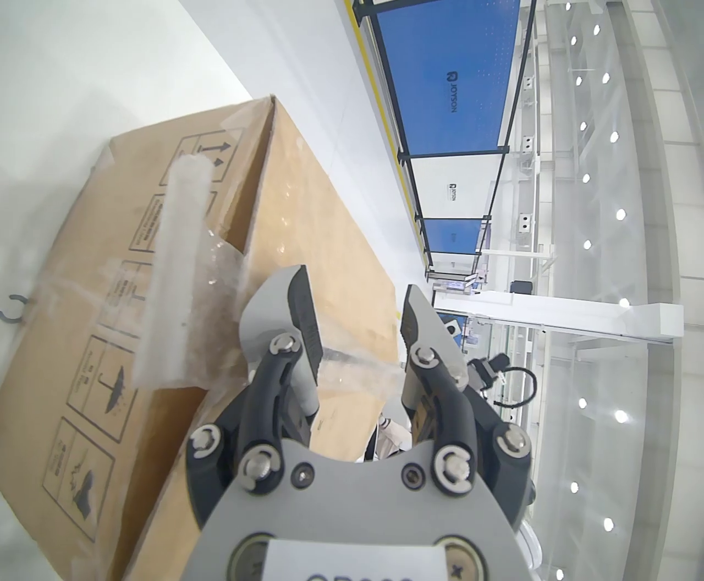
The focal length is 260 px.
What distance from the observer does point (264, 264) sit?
0.125 metres

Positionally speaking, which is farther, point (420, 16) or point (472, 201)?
point (472, 201)

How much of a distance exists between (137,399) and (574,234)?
7295 millimetres

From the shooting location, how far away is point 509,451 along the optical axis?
6.5 centimetres

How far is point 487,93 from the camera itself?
6.732ft

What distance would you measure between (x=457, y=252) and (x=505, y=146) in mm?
2684

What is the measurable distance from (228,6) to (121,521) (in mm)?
1401

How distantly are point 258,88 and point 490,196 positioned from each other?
10.161ft

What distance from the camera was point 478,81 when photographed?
197.3 centimetres

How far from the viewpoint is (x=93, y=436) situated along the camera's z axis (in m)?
0.097

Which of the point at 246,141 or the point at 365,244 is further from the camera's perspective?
the point at 365,244

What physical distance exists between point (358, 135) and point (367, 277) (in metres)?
2.050

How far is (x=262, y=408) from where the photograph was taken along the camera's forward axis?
0.233 ft

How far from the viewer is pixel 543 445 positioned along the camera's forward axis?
530.6 cm

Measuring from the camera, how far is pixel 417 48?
1.838m

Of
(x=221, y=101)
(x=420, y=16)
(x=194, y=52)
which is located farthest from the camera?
(x=420, y=16)

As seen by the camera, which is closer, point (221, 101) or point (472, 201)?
point (221, 101)

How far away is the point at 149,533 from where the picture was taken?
0.084 m

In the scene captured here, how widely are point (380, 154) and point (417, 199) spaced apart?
142.3 centimetres

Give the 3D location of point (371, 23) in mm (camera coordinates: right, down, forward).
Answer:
(75, -1871, 1736)

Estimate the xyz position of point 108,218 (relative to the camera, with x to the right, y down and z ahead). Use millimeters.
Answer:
(-148, -42, 146)

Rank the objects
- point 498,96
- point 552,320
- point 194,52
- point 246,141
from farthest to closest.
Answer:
point 552,320 > point 498,96 > point 194,52 > point 246,141

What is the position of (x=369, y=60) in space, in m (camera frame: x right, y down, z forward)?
(0.071, -1.762, 1.940)
